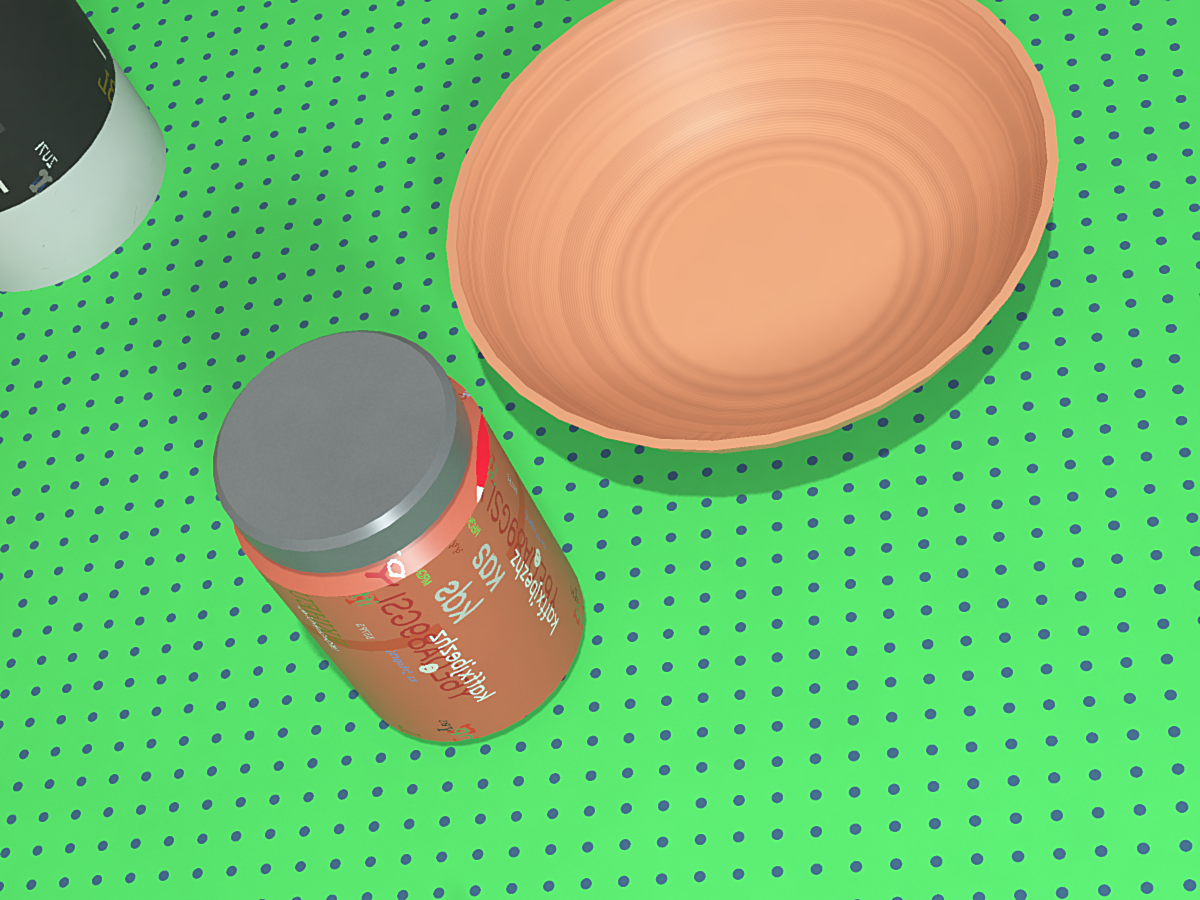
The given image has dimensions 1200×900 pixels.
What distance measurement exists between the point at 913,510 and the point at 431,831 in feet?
0.525

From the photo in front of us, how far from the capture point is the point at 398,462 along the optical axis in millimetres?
550

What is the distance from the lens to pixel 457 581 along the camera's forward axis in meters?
0.569

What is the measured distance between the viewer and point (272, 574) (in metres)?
0.566

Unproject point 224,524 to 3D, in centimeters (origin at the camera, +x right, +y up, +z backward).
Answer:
(-11.5, -2.3, -69.7)

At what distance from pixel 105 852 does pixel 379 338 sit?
18.3 centimetres

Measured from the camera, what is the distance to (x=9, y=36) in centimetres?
69.8

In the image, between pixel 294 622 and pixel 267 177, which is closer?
pixel 294 622

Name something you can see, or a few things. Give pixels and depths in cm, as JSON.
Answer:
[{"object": "jar", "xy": [399, 534], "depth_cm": 54.8}]

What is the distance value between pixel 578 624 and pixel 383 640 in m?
0.074

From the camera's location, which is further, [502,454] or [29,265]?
[29,265]

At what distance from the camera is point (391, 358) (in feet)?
1.862

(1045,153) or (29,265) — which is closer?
(1045,153)

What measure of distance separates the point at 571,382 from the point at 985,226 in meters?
0.128

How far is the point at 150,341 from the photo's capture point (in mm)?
745

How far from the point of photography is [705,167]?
2.342 ft

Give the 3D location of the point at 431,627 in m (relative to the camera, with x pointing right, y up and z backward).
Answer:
(-0.043, -0.045, -0.577)

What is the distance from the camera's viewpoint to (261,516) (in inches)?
21.76
